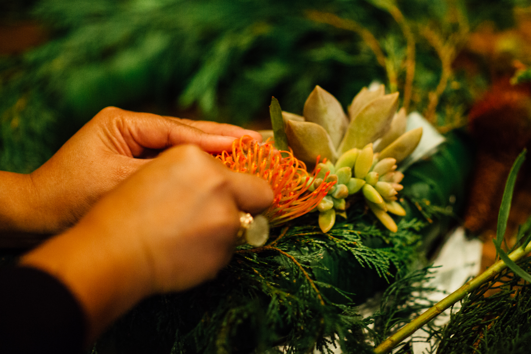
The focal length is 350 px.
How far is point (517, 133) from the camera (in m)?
0.32
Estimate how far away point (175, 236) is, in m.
0.15
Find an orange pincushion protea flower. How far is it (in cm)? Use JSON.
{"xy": [277, 177], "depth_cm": 21.7}
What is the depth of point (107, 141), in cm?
24.5
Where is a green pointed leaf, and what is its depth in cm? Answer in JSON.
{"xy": [508, 197], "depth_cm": 21.4}
